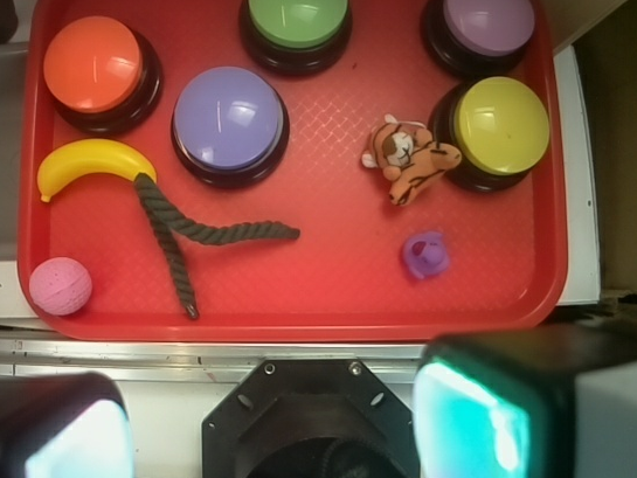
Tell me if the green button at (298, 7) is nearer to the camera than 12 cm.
no

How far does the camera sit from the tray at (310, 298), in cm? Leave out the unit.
29.0

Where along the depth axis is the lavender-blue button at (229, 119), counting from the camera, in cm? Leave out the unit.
25.9

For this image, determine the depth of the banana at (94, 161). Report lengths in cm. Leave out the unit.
26.3

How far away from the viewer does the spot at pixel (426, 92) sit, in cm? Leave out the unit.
31.7

